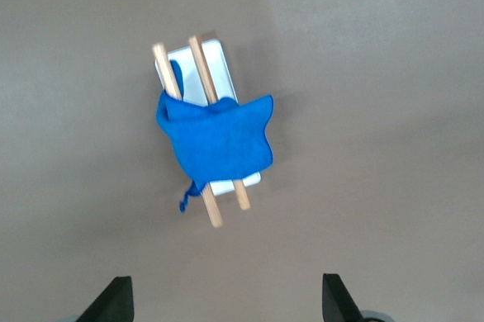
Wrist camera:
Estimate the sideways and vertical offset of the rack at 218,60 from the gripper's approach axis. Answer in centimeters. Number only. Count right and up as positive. [-3.8, 18.6]
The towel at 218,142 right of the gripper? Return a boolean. false
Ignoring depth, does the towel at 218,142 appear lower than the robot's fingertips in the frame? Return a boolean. false
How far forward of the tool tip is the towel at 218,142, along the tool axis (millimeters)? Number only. 246
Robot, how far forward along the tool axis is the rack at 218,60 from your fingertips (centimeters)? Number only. 35.0
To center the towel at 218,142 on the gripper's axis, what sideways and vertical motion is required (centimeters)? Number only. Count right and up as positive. [-2.9, 6.3]
